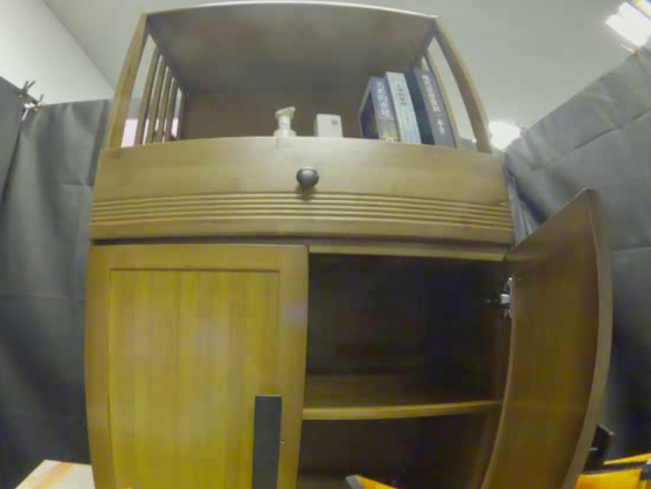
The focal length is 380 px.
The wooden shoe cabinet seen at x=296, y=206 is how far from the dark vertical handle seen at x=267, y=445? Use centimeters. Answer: About 33.1 cm
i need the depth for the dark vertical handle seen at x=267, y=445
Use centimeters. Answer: About 37.0 cm
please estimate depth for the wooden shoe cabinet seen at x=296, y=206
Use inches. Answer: About 18.4 in
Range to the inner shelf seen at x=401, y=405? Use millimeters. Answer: About 462 mm
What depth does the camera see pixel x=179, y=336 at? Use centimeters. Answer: About 41.6 cm
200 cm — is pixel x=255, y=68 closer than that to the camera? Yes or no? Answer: Yes
